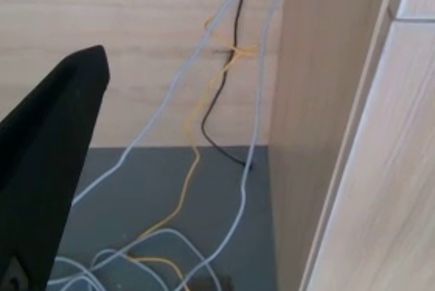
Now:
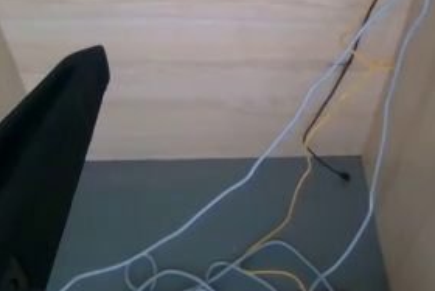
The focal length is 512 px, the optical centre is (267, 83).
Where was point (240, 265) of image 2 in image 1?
[126, 252]
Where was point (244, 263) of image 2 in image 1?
[131, 251]
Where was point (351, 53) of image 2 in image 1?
[234, 40]
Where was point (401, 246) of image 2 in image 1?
[279, 234]
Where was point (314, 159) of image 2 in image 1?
[211, 149]
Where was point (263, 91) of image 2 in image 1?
[153, 78]
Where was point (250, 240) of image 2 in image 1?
[141, 227]
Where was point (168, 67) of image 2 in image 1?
[51, 54]
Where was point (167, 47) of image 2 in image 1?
[45, 33]
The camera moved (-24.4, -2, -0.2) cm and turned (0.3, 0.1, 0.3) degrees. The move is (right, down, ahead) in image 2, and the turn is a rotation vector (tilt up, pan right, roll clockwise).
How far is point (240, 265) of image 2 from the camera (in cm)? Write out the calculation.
Same point in image 1: (126, 252)
Lens distortion: small
Without the rotation = (126, 252) rotated by (-0.3, -0.1, -0.3) degrees = (126, 256)
Disparity in x = 126 − 240 = -114 px
Pixels from centre = 126 − 267 = -141 px
Depth = (focal length × move right − pixels from centre × move ahead) ÷ disparity = (512 × (-24.4) − (-141) × (-0.2)) ÷ (-114) = (-12492.8 − 28.2) ÷ (-114) = -12521 ÷ (-114) = 109.8 cm
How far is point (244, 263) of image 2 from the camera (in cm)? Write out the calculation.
Same point in image 1: (131, 251)
Lens distortion: small
Without the rotation = (131, 251) rotated by (-0.3, -0.1, -0.3) degrees = (131, 255)
Disparity in x = 131 − 244 = -113 px
Pixels from centre = 131 − 267 = -136 px
Depth = (focal length × move right − pixels from centre × move ahead) ÷ disparity = (512 × (-24.4) − (-136) × (-0.2)) ÷ (-113) = (-12492.8 − 27.2) ÷ (-113) = -12520 ÷ (-113) = 110.8 cm
